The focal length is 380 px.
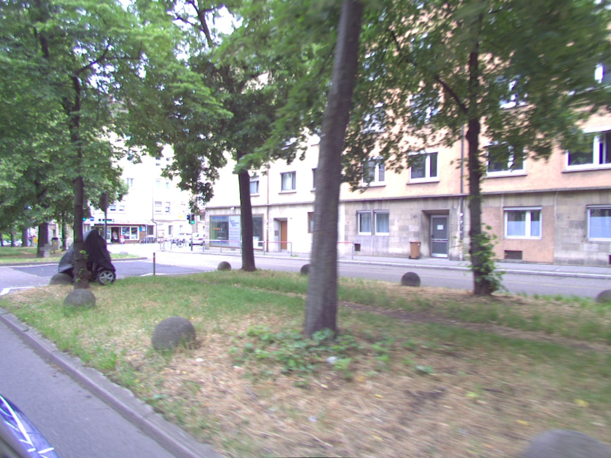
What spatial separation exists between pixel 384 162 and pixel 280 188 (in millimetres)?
19139

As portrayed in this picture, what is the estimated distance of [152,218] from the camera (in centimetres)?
5581

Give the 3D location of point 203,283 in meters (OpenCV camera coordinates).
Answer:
(-2.47, 1.28, 9.34)

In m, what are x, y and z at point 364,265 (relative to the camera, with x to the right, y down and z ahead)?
(2.81, 1.67, 18.08)

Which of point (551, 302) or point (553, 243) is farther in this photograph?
point (553, 243)

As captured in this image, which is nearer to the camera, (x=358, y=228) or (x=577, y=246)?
(x=577, y=246)

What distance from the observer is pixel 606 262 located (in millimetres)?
14058

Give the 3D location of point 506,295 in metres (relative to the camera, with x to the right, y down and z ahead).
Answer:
(3.97, 1.27, 7.39)

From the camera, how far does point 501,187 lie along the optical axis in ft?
54.4

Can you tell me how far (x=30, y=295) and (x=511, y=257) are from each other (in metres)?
16.9

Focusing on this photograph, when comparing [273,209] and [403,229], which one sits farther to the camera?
[273,209]

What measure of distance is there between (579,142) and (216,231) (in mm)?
30741

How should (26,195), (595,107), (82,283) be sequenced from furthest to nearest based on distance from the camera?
(26,195) > (82,283) > (595,107)

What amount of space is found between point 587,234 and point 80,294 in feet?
55.5

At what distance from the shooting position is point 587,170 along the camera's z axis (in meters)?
14.4

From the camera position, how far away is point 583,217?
14.5 metres

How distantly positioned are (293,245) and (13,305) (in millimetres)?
19074

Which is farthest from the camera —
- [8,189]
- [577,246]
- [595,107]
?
[8,189]

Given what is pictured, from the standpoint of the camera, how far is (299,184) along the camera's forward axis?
83.3ft

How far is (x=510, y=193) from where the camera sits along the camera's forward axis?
1632cm

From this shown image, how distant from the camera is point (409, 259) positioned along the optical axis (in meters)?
19.0

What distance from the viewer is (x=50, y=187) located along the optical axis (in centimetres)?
2061

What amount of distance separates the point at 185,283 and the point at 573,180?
1489 cm
